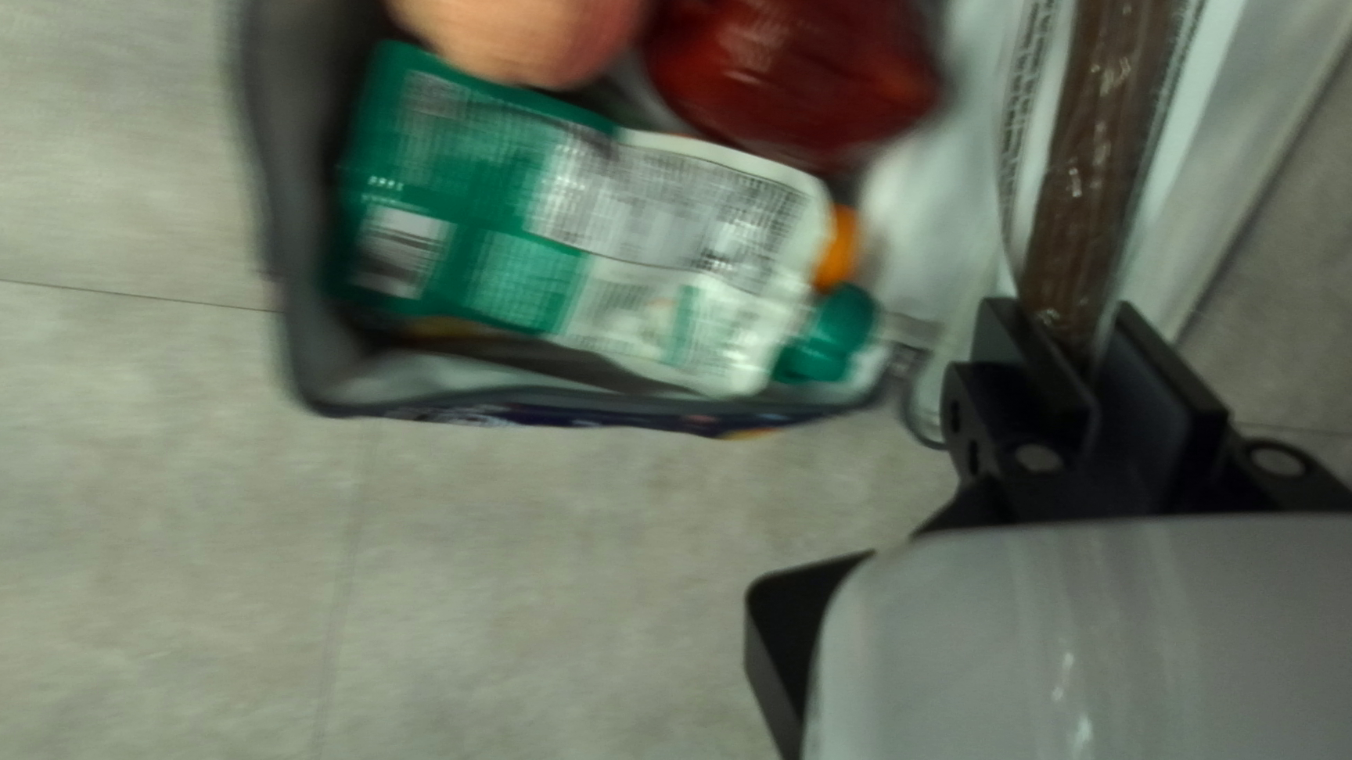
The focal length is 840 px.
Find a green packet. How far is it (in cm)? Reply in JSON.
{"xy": [574, 231], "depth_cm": 23.1}
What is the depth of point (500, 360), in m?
0.253
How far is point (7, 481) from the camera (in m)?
0.280
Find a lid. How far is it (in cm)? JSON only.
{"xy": [840, 324], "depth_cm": 25.0}
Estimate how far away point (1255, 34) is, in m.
0.323
